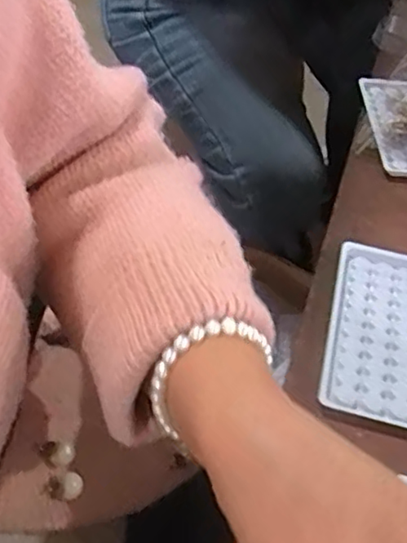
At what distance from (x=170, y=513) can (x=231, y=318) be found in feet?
1.138

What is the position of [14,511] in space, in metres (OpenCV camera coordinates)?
(-0.103, 0.131, 0.343)

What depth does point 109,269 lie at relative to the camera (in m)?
0.281

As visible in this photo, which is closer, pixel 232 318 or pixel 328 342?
pixel 232 318

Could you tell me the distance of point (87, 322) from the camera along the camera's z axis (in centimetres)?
28.9

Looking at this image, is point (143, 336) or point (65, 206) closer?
point (143, 336)

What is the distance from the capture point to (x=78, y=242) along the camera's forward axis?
0.980 ft

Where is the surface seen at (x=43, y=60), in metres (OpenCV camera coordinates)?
(-0.078, -0.103, 0.296)

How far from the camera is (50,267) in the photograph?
32.0 cm

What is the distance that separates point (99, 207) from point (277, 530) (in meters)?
0.169

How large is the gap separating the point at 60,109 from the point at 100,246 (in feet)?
0.237

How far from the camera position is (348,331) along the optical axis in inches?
14.90

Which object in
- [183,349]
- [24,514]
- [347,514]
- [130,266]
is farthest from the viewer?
[24,514]

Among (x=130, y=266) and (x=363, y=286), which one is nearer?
(x=130, y=266)

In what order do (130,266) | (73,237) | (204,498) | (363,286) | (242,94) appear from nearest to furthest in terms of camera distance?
(130,266), (73,237), (363,286), (204,498), (242,94)

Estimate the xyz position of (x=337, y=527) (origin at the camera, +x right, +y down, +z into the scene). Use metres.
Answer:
(0.043, 0.081, 0.192)

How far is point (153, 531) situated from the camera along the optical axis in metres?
0.532

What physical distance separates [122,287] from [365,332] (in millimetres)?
179

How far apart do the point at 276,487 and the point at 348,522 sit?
0.027m

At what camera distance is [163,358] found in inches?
9.84

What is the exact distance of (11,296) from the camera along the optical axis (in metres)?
0.276

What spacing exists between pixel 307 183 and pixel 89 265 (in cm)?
59.2

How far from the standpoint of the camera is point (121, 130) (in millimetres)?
333
